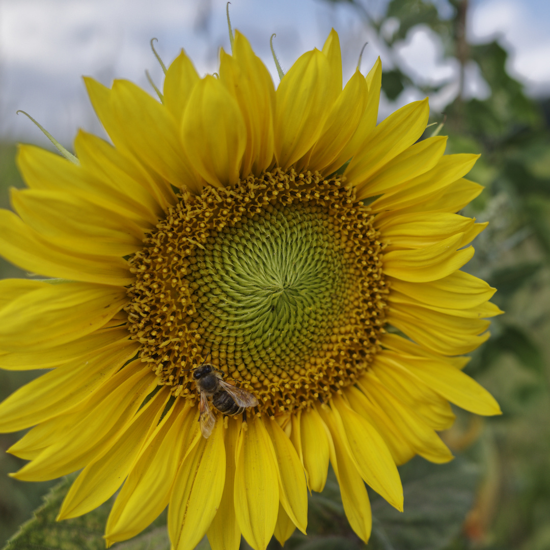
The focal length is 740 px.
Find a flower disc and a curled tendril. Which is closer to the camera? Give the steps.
Flower disc: pixel (263, 287), depth ~ 17.6 cm
Curled tendril: pixel (53, 140), depth ~ 15.2 cm
Depths: 15.2 < 17.6
Answer: curled tendril
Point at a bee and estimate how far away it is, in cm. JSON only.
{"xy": [219, 396], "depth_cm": 16.5}
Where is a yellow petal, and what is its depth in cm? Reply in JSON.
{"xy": [94, 425], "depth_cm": 15.8}
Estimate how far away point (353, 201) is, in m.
0.181
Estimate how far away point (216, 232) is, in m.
0.174
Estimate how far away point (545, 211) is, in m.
0.264
